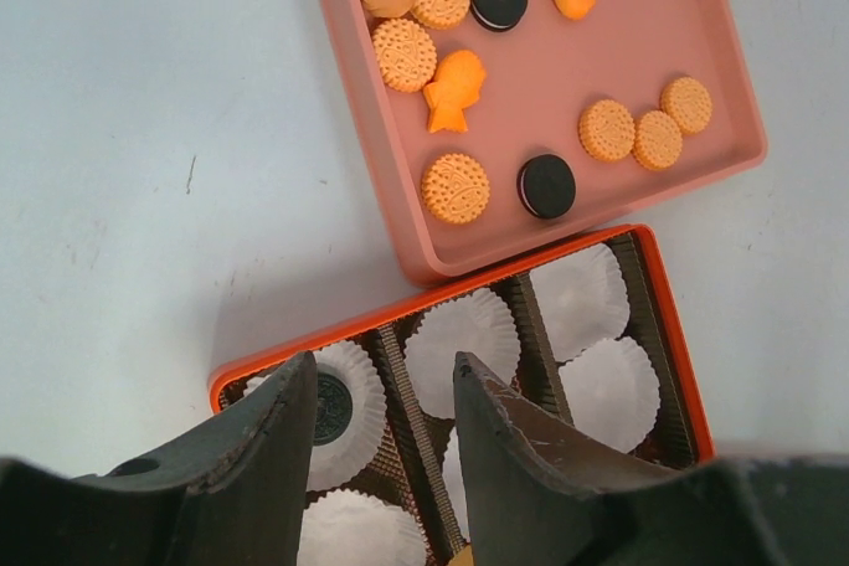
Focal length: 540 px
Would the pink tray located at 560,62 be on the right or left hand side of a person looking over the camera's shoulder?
right
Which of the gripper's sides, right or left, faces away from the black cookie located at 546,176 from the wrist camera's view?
left
